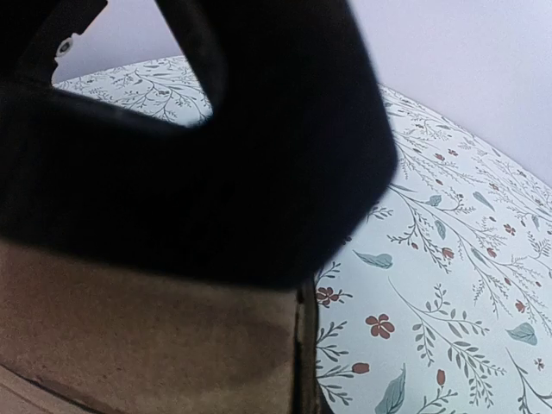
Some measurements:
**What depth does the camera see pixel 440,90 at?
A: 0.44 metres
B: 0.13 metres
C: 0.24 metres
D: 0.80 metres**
A

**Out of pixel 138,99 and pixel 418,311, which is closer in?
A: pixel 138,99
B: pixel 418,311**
B

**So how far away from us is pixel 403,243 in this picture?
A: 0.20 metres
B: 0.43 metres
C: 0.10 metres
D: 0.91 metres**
A

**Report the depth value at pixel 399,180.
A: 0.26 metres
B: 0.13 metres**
A

